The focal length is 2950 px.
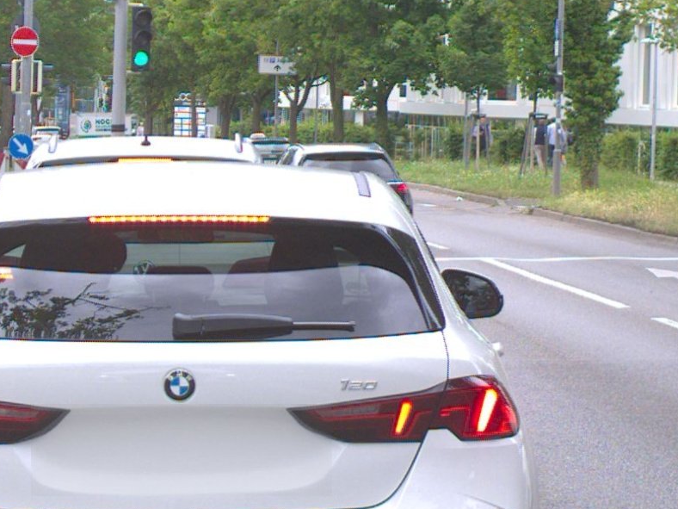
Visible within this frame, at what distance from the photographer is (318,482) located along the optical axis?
6836mm

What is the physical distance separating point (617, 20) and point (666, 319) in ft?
132

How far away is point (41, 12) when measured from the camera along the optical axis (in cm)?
6475

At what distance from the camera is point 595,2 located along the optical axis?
65.2m

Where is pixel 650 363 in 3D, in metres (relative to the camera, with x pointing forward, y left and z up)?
(20.97, -2.20, -0.76)

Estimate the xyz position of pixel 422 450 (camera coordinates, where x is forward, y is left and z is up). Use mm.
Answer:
(7000, -195, -461)

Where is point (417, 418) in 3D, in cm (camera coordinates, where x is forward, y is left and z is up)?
(686, -18, -38)

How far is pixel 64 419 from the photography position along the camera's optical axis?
680 centimetres

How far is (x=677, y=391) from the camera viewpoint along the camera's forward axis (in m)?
18.7

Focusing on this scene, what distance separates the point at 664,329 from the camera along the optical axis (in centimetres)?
2479

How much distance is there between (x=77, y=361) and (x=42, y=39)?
52.3 m

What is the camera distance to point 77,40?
219 feet

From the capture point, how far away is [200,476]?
6793 mm

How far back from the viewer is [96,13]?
67.9 metres
